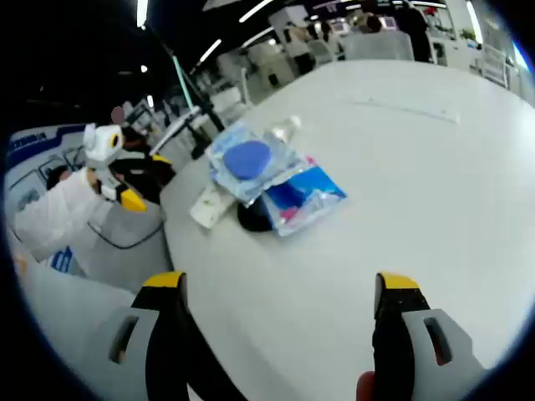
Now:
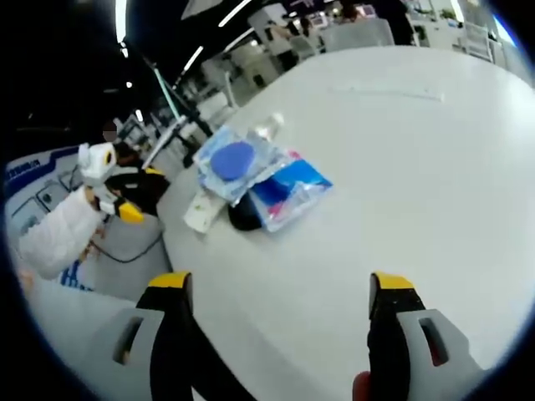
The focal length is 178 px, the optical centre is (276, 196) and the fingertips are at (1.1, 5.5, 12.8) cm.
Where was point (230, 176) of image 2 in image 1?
[244, 175]
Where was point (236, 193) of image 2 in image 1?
[251, 193]
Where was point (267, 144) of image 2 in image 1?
[284, 146]
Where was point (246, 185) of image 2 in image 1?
[262, 187]
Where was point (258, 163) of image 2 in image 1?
[275, 165]
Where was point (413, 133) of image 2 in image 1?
[427, 152]
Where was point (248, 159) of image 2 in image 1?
[264, 159]
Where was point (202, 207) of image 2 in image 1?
[211, 203]
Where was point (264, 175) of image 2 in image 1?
[281, 178]
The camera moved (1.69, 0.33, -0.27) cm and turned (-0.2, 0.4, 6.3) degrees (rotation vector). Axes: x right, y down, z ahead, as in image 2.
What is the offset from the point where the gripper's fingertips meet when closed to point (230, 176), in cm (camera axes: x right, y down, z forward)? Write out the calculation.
Same point in image 1: (244, 175)
Lens distortion: too large to triangulate
Estimated depth ≈ 24.4 cm
Right of the camera ≈ -6.6 cm
Down from the camera ≈ -2.8 cm
From the fingertips = (right, down, depth) - fingertips = (-6.6, -2.8, 24.4) - (1.1, 5.5, 12.8) = (-7.7, -8.3, 11.6) cm
Between the fingers? no
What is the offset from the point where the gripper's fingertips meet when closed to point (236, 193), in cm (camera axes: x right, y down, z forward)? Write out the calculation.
Same point in image 1: (251, 193)
Lens distortion: small
With the camera's turn undone = (251, 193) rotated by (0.2, -0.4, -6.3) degrees = (250, 195)
Disparity in x = 250 - 236 = 14 px
Pixels from centre = 250 - 276 = -26 px
Depth = (focal length * move right - pixels from centre * move ahead) / disparity = (178 * 1.69 - (-26) * (-0.27)) / 14 = (300.82 - 7.02) / 14 = 293.8 / 14 = 21.0 cm
Right of the camera = (x - centre x) * depth / focal length = (236 - 276) * 21.0 / 178 = -4.7 cm
Down from the camera = (y - centre y) * depth / focal length = (193 - 196) * 21.0 / 178 = -0.4 cm
From the fingertips = (right, down, depth) - fingertips = (-4.7, -0.4, 21.0) - (1.1, 5.5, 12.8) = (-5.8, -5.9, 8.2) cm
Between the fingers? no
